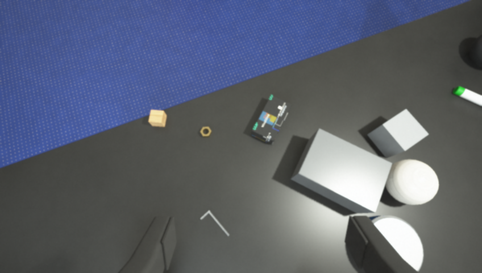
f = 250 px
Give the lateral move that would center the gripper on the ball at pixel x=411, y=182. 230 mm to the right
Project the fingertip-to-cube at pixel x=398, y=134 vector onto the approach axis: how long is it? 269 mm
How much reach is still needed along the approach axis to get level with the point at x=245, y=108? 347 mm
